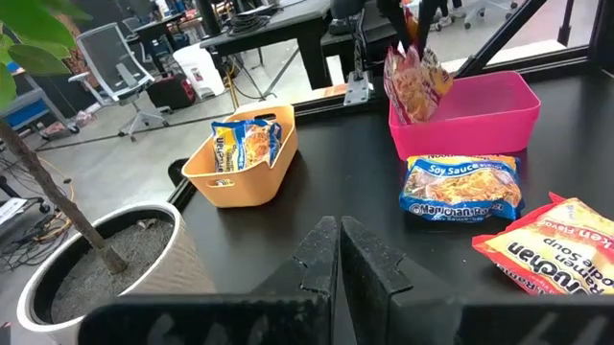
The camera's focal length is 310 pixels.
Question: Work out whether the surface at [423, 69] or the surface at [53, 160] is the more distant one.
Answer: surface at [53, 160]

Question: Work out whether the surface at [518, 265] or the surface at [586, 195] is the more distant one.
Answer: surface at [586, 195]

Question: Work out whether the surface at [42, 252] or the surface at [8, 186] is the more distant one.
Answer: surface at [8, 186]

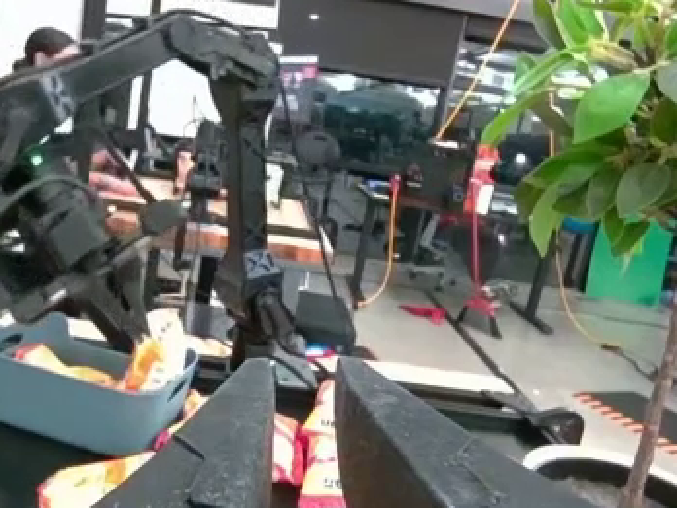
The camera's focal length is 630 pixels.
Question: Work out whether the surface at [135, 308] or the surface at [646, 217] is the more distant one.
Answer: surface at [135, 308]

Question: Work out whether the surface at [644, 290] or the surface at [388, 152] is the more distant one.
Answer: surface at [644, 290]

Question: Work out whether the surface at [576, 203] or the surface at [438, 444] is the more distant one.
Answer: surface at [576, 203]

